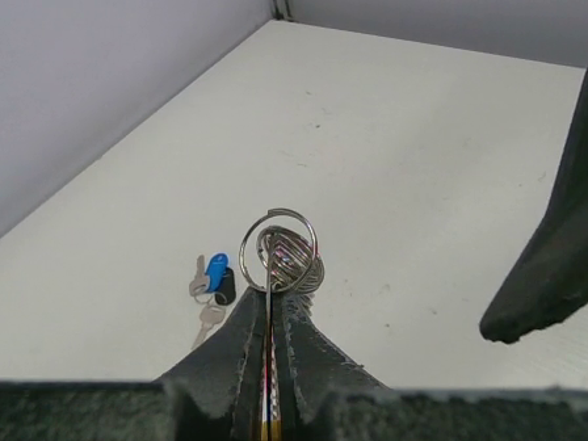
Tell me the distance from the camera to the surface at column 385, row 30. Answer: 33.4 inches.
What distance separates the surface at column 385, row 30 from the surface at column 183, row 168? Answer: 16.5 inches.
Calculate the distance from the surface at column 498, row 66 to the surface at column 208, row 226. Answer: 16.8 inches.
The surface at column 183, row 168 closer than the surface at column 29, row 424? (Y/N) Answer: N.
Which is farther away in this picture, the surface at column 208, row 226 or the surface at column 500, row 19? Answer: The surface at column 500, row 19.
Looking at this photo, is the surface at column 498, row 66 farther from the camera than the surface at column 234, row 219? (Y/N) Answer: Y.
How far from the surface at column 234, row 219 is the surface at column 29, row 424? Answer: 21.8 inches.
